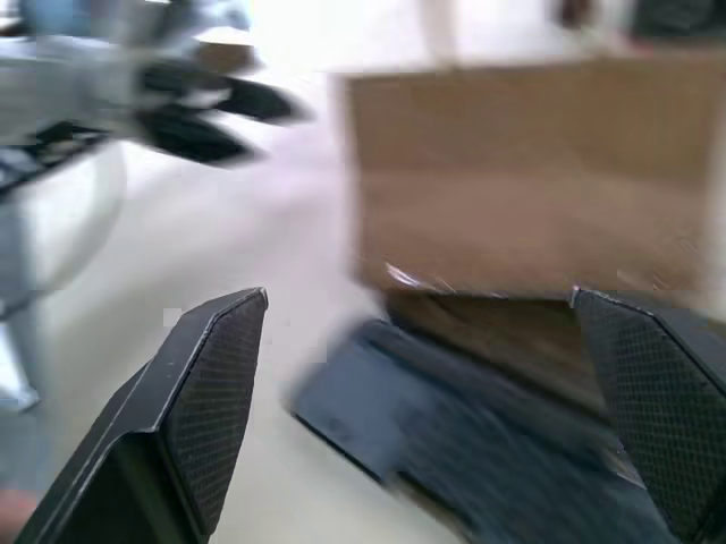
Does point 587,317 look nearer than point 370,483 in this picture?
Yes

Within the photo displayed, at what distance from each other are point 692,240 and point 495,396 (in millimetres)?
131

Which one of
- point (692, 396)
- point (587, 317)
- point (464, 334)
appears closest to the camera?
point (692, 396)

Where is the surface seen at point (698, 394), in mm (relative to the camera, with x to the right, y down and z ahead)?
(48, 17, 62)

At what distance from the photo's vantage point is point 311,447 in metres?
0.25

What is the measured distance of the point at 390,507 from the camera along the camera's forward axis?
0.702ft

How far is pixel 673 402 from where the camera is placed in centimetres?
6.7

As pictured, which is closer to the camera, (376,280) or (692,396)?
(692,396)

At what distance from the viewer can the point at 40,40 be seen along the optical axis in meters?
0.29

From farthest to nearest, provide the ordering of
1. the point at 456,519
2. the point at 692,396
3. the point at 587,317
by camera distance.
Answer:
the point at 456,519 → the point at 587,317 → the point at 692,396

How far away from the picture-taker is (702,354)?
6.5cm

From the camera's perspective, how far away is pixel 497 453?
207mm

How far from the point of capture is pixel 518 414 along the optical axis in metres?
0.21

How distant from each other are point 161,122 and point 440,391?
0.25 metres

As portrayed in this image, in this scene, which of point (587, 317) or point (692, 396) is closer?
point (692, 396)

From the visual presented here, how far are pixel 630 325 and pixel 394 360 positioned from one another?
18.6cm

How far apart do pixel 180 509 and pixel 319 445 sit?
7.65 inches

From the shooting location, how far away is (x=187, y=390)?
0.06 m

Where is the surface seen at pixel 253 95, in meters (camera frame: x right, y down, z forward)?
(-0.080, -0.136, 0.346)

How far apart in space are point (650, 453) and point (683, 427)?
1.1 cm

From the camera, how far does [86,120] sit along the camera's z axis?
0.30m

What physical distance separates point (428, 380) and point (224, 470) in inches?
7.21

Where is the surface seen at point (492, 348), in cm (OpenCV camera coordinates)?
(7.7, 4.4, 25.5)
